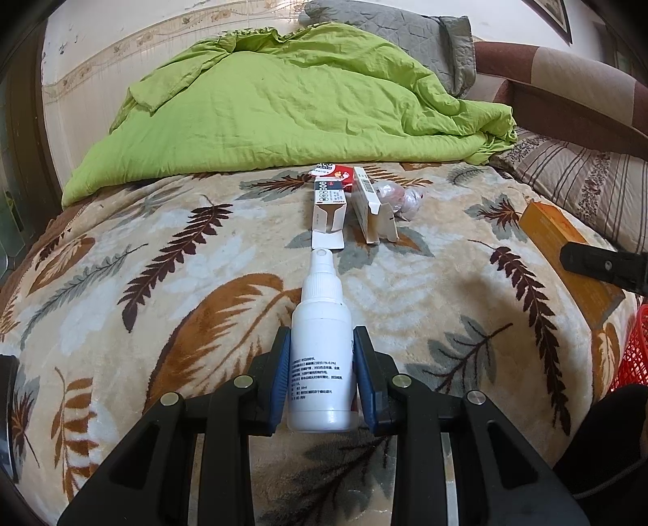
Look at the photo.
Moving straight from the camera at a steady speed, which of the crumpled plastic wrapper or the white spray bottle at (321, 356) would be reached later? the crumpled plastic wrapper
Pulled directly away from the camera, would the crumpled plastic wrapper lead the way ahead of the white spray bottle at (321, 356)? yes
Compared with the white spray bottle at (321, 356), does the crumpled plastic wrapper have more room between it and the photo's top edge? no
